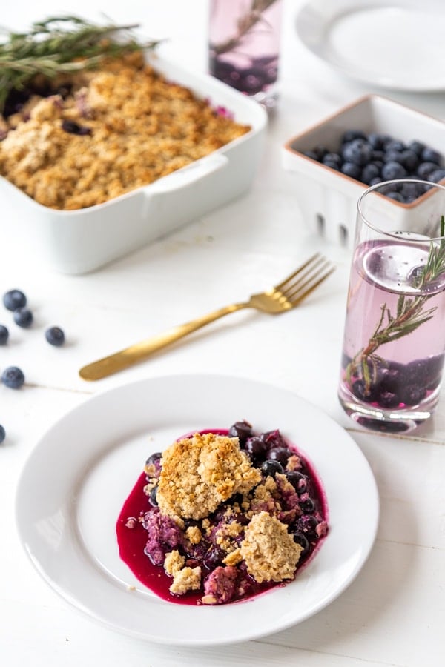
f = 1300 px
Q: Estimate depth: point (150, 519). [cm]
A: 72.6 cm
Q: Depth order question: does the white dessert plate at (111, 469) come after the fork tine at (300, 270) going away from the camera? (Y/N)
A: N
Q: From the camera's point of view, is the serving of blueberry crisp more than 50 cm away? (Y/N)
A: Y
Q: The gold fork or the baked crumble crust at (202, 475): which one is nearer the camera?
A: the baked crumble crust
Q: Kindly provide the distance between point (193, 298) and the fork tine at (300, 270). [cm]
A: 7.9 cm
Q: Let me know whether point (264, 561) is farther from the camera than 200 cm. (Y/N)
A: N
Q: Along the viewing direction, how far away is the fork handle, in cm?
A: 85.9 cm
